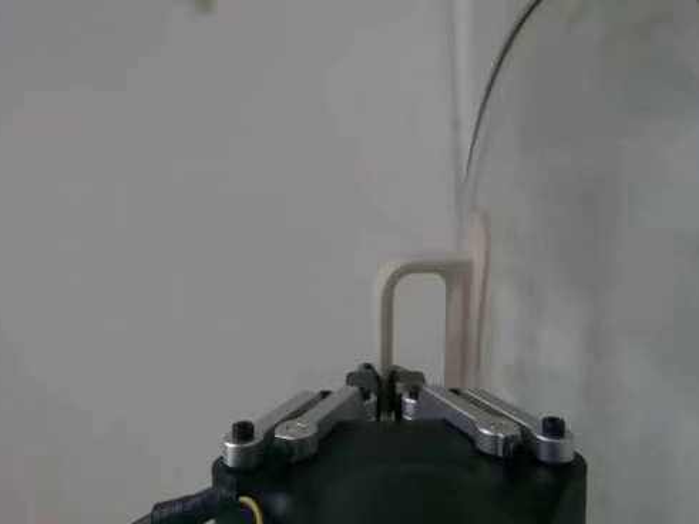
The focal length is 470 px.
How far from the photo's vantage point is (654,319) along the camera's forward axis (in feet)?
0.570

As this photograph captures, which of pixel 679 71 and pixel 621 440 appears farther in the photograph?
pixel 621 440

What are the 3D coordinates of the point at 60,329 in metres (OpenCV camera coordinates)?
(-0.347, 0.081, 0.563)

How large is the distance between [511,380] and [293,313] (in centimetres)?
27.0

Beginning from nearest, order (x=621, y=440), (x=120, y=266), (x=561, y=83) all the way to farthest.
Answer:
(x=621, y=440) → (x=561, y=83) → (x=120, y=266)

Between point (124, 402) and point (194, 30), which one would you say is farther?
point (124, 402)

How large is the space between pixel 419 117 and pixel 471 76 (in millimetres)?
88

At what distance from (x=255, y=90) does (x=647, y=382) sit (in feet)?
1.522

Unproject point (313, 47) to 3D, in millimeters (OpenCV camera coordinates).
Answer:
(-38, -230, 505)

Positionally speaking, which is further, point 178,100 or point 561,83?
point 178,100

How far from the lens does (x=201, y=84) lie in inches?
20.31

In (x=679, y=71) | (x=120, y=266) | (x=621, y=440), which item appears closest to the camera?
(x=679, y=71)

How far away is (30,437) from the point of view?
0.585m

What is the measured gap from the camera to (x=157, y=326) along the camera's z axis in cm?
55.9

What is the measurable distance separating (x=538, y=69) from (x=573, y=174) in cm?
7.5

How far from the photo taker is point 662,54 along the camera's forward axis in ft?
0.510

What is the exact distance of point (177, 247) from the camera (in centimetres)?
54.4

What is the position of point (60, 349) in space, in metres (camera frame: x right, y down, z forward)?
(-0.349, 0.106, 0.567)

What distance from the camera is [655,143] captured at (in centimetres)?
16.4

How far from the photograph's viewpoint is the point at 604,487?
8.76 inches

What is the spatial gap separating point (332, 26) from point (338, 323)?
1.074 ft

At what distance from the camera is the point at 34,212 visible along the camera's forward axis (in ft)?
1.772

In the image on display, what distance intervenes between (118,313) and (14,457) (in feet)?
0.783
